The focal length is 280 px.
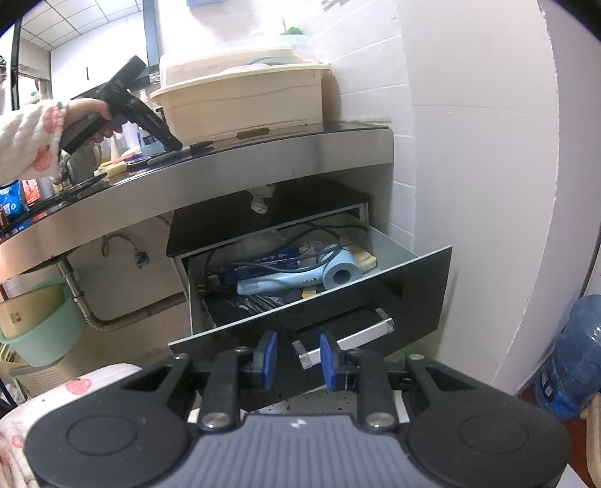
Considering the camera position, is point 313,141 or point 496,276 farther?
point 313,141

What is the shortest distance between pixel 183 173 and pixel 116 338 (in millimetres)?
926

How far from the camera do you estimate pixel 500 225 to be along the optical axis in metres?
0.32

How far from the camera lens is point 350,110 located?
22.91 inches

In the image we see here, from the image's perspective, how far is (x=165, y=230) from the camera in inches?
34.96

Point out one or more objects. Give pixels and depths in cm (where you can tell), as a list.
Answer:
- blue water jug (571, 360)
- silver drawer handle (349, 338): 36.2 cm
- pale blue hair dryer (301, 276): 55.9 cm
- green bucket (50, 343)
- open drawer (394, 285): 39.1 cm

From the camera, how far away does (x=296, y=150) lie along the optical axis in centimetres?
43.4

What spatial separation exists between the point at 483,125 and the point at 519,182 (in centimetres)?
9.3

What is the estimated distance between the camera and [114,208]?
36.0 cm

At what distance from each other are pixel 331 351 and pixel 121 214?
1.360ft

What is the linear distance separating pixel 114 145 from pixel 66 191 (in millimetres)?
208

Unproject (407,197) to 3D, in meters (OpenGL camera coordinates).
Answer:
(0.214, 0.147, -0.513)

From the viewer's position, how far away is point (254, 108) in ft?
1.82

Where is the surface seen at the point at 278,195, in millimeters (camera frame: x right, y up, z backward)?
(-54, 196, -704)

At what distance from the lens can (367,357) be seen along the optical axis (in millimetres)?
89

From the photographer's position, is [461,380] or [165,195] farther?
[165,195]

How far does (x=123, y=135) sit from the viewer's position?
656 millimetres
